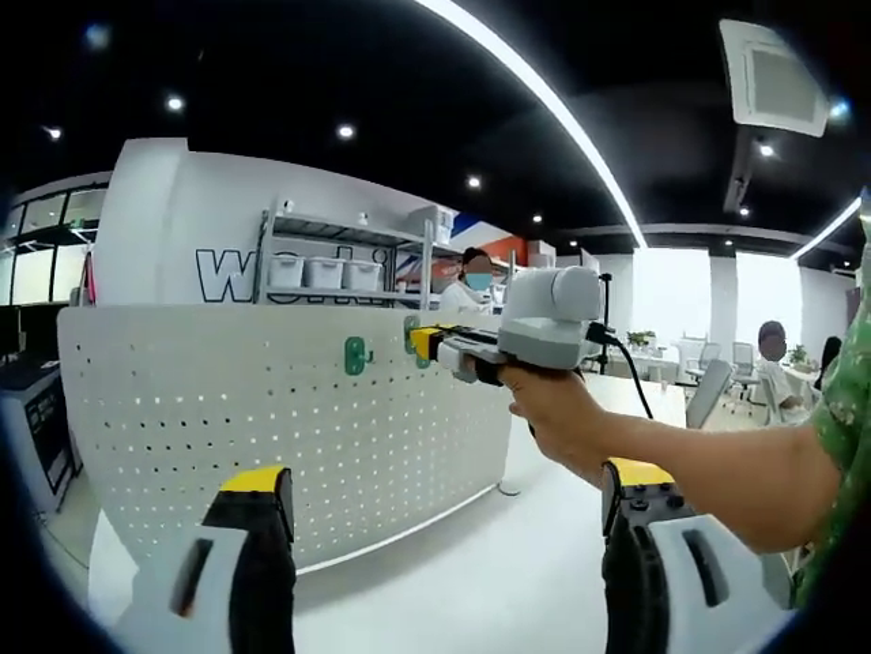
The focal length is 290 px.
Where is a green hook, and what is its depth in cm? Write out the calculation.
Location: (357, 359)
Endpoints: (359, 337), (359, 374)
Span in pixels = 374 − 337 = 37 px
Physical span ≈ 4.3 cm
Distance from the camera = focal length × physical span ÷ span in pixels = 290 × 4.3 ÷ 37 = 33.7 cm
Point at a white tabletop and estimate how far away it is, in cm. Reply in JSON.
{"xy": [477, 572], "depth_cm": 31.4}
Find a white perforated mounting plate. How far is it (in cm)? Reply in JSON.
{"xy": [204, 410], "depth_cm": 20.5}
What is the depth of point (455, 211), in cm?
383.3
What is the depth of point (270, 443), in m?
0.255
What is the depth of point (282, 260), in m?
1.822
